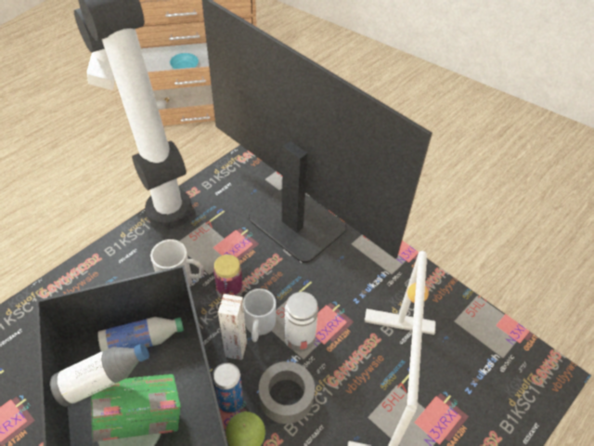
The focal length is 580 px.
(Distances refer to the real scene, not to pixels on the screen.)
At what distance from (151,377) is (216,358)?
0.559 ft

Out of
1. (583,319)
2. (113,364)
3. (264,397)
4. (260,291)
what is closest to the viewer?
(113,364)

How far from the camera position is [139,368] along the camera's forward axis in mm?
1260

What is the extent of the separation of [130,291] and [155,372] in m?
0.185

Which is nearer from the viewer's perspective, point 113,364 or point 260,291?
point 113,364

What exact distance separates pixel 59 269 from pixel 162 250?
27.4cm

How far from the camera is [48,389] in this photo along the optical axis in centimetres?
109.0

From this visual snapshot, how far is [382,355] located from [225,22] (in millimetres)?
801

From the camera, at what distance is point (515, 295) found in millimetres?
2439

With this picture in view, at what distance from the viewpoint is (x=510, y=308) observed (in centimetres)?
239.9

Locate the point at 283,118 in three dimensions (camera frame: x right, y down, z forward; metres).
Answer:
(-0.030, -0.231, 1.286)

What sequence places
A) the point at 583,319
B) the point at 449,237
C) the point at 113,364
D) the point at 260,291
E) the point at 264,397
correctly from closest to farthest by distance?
1. the point at 113,364
2. the point at 264,397
3. the point at 260,291
4. the point at 583,319
5. the point at 449,237

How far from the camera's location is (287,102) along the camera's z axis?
1.242 metres

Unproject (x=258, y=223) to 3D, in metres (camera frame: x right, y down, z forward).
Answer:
(-0.100, 0.001, 1.509)

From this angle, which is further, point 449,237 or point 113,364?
point 449,237

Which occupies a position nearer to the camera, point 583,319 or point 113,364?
point 113,364

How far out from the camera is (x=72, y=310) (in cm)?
122.5

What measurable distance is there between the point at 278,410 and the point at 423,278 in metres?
0.393

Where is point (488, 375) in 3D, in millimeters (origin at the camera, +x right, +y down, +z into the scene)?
(421, 335, 1273)

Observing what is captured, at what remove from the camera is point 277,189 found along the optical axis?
1.599 metres

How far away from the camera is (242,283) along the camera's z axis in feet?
4.608

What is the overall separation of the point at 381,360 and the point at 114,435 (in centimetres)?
57.6

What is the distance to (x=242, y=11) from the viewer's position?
276.4 cm
